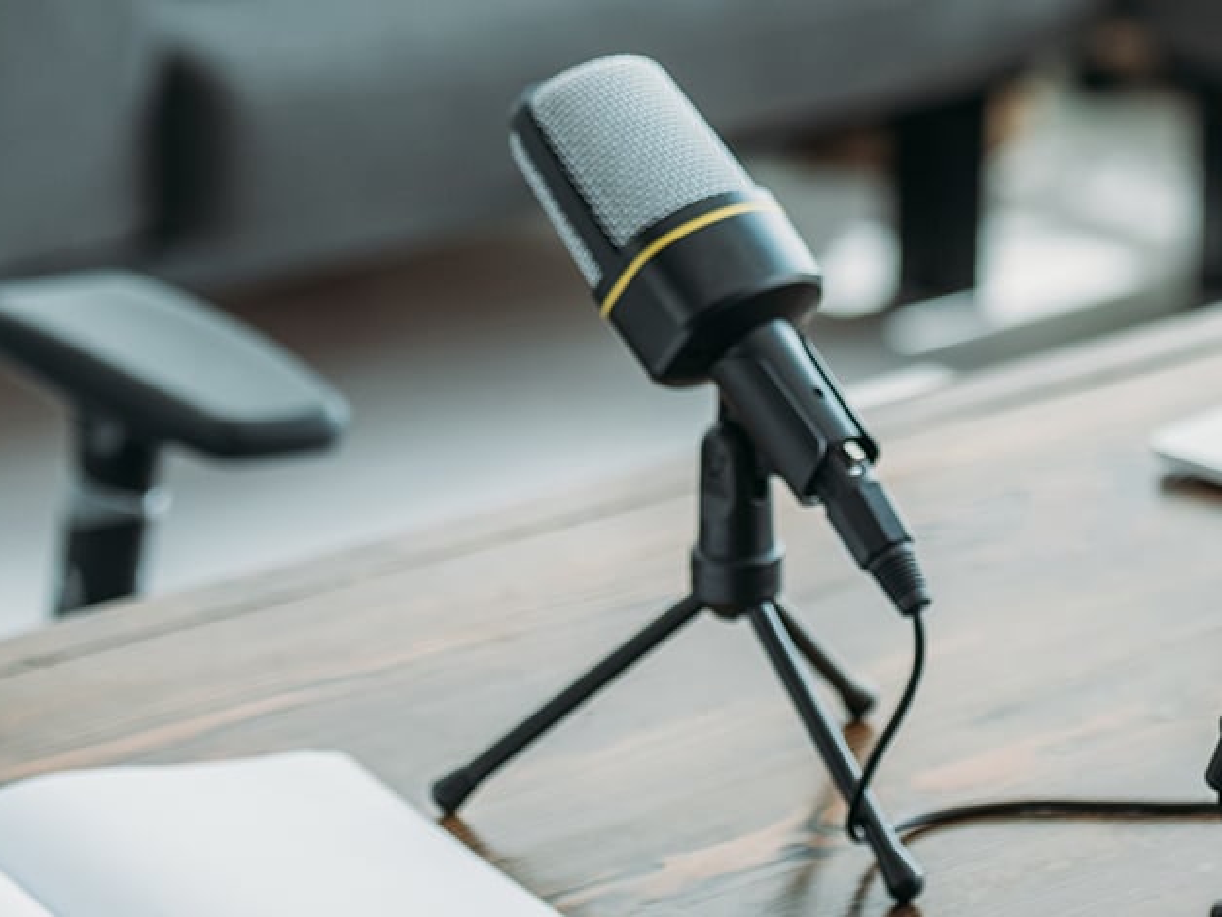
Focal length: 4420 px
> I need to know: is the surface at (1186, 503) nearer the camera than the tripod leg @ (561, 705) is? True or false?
false
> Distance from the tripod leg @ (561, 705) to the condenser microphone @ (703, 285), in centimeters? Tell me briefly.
A string stretched from the condenser microphone @ (703, 285) to the tripod leg @ (561, 705) would measure 16.2 cm.
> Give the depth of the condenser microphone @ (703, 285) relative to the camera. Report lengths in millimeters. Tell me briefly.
The condenser microphone @ (703, 285) has a depth from the camera of 1171 mm.
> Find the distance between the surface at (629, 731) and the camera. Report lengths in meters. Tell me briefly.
Measured from the camera, the surface at (629, 731) is 1.321 m away.
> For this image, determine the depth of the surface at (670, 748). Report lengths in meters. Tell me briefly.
Seen from the camera, the surface at (670, 748) lies at a depth of 1.310 m.
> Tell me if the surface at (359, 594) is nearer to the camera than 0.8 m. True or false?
false
